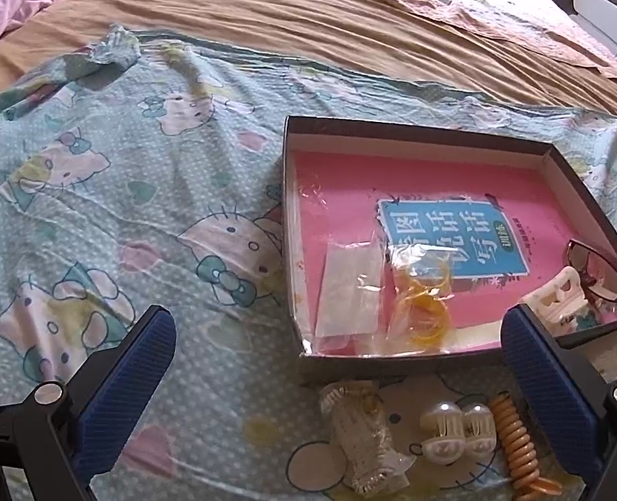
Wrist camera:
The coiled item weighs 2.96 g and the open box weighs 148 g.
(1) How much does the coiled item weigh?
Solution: The coiled item weighs 2.96 g.
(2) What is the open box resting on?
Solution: The open box is resting on a patterned cloth.
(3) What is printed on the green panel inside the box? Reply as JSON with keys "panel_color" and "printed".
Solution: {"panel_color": "blue, not green", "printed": "white Chinese characters"}
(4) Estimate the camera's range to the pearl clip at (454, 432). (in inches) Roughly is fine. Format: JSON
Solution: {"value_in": 7}
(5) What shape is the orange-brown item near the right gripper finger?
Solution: A coiled spiral
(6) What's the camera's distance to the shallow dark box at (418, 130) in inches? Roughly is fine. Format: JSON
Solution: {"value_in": 14}
